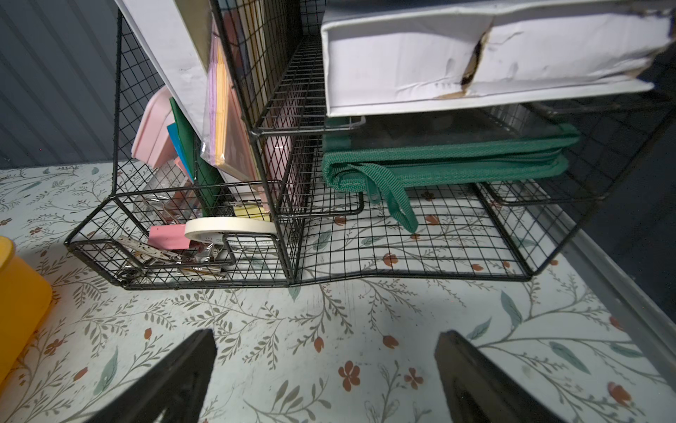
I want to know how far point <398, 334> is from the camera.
approx. 193mm
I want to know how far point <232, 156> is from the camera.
approx. 186mm
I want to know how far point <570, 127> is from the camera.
approx. 154mm
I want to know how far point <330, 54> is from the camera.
approx. 121mm
